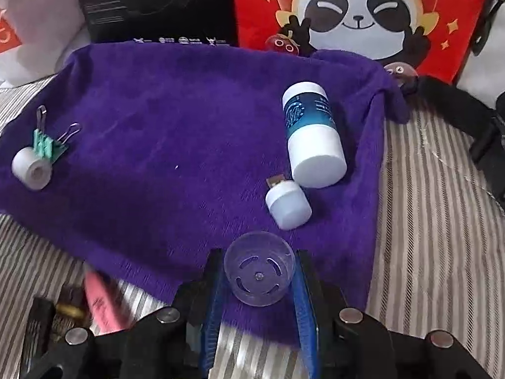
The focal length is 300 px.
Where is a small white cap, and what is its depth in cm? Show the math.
Location: (287, 203)
Endpoints: (277, 184), (299, 226)
Span in pixels = √((299 - 277)² + (226 - 184)²) = 47 px
Physical span ≈ 2.8 cm
Distance from the camera = focal length × physical span / span in pixels = 300 × 2.8 / 47 = 17.9 cm
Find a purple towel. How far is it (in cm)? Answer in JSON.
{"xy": [173, 156], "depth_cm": 22.9}
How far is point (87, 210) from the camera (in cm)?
20.4
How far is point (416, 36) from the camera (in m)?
0.23
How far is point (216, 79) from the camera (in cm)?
27.3
